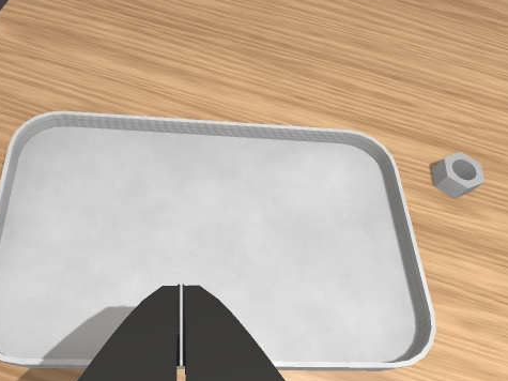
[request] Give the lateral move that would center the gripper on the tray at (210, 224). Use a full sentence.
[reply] With respect to the gripper tips, the lateral displacement of the tray is 0.017 m to the right.
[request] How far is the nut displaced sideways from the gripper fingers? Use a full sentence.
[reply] Relative to the jaws, the side-to-side position of the nut is 0.194 m to the right.
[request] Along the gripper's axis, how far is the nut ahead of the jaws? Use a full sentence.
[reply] The forward distance from the fingertips along the gripper's pointing direction to the nut is 0.137 m.
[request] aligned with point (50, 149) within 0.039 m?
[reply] No.
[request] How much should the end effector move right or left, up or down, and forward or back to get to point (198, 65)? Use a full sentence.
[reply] In the tool frame, point (198, 65) is offset from the fingertips by 0.015 m to the right, 0.069 m up and 0.203 m forward.
